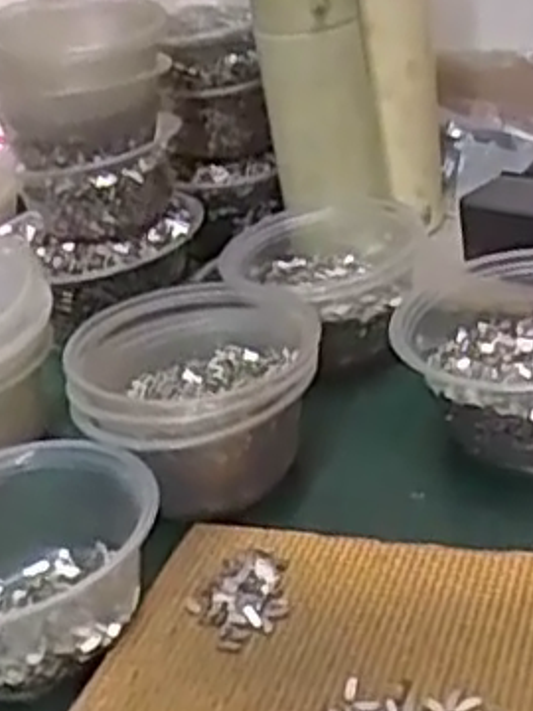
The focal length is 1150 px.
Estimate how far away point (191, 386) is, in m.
0.520
